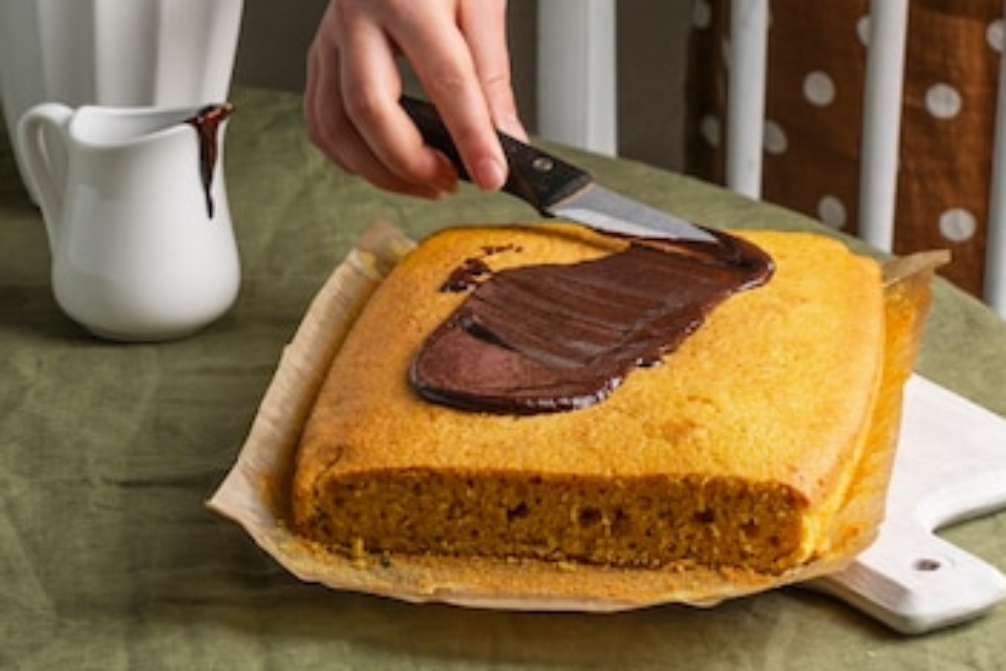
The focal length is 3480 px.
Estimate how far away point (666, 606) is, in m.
1.306
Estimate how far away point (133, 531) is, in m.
1.369
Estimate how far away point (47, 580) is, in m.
1.337
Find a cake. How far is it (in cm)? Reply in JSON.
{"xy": [629, 425], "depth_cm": 132.3}
